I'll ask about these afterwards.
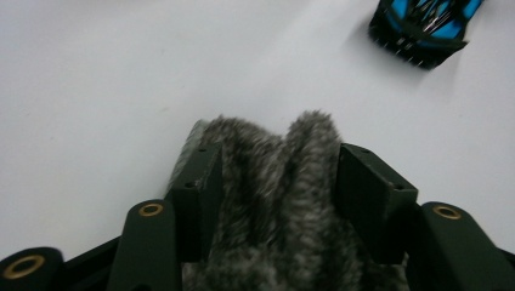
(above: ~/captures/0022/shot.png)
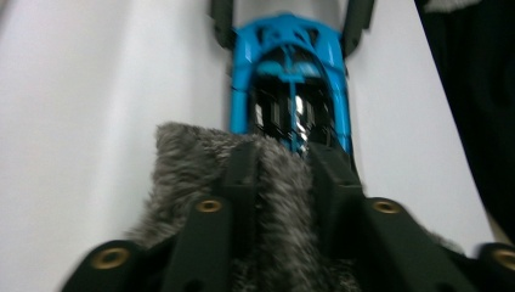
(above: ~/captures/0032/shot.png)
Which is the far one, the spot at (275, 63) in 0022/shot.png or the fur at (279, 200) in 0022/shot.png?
the spot at (275, 63) in 0022/shot.png
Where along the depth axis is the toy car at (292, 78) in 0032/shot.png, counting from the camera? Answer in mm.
143 millimeters
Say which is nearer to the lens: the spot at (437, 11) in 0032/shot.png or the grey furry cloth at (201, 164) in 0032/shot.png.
the grey furry cloth at (201, 164) in 0032/shot.png
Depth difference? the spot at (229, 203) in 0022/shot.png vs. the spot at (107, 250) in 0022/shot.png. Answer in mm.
42 millimeters
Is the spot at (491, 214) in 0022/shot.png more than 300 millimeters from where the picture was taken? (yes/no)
no
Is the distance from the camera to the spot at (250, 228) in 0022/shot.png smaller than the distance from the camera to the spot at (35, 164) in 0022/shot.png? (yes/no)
yes
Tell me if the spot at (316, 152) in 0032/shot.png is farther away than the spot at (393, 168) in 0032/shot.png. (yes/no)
no
